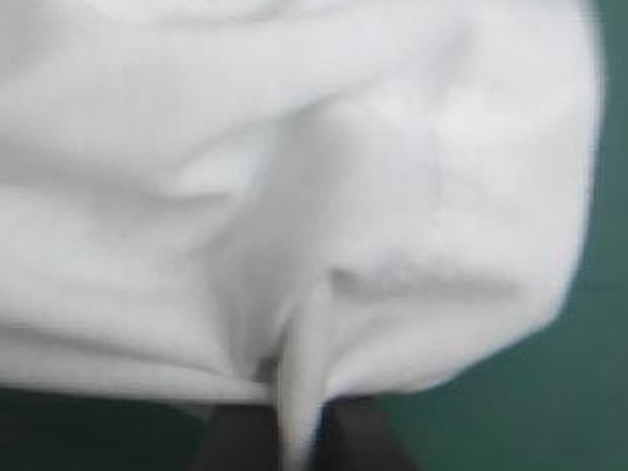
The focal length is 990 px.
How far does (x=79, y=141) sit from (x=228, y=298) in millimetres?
29

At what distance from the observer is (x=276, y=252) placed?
0.433 ft

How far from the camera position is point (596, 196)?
158mm

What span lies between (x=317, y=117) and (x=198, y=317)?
1.25 inches

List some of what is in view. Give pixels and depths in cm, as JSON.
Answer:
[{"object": "T-shirt", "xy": [125, 69], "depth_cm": 13.3}]

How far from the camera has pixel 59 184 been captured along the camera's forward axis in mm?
136

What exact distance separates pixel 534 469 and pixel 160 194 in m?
0.08

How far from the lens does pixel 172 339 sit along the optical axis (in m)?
0.14

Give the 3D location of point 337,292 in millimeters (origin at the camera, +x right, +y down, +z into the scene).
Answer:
(3, 8, 132)

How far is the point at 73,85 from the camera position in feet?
0.43

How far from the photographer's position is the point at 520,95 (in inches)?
5.69

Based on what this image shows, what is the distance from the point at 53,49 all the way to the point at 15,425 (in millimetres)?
61

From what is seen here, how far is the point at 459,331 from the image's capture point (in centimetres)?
14.8

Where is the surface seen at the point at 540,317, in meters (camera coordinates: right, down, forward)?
(0.036, 0.013, 0.159)

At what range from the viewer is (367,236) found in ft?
0.43
